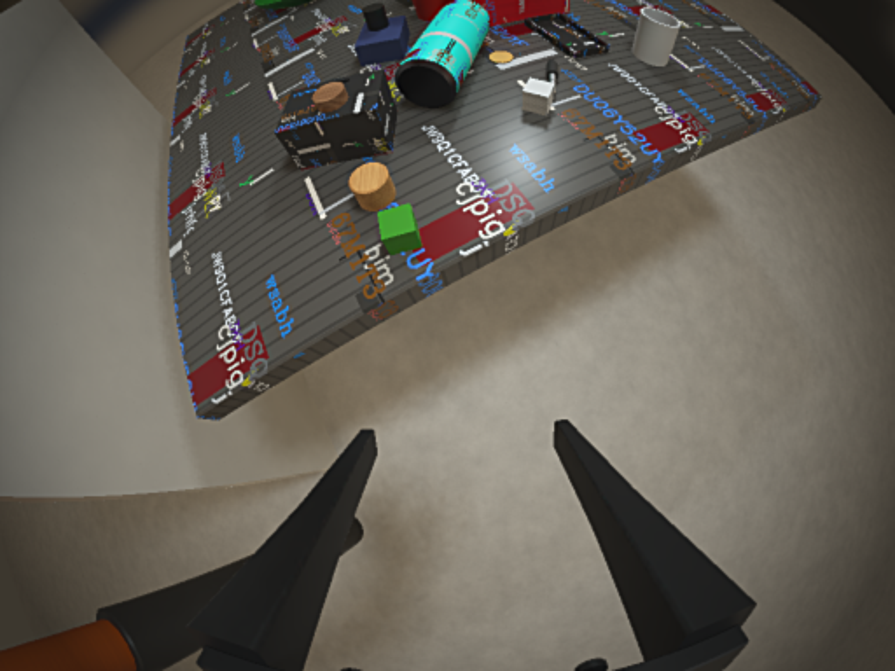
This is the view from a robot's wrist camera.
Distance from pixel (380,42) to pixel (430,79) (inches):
4.6 inches
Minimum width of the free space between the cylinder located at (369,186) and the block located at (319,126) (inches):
1.1 inches
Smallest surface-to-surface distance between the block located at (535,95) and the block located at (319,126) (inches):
4.2 inches
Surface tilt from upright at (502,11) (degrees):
0 deg
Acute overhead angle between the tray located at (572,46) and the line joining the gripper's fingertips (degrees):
67 deg
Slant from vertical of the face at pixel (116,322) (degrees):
0 deg
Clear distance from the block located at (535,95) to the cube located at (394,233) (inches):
5.4 inches
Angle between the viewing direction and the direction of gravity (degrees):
17 deg
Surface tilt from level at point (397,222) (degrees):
0 deg
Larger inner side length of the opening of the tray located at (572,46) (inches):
3.3 inches
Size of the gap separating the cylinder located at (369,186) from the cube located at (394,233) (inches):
0.7 inches
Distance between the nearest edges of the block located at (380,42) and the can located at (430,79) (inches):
1.1 inches
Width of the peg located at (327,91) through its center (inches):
1.0 inches
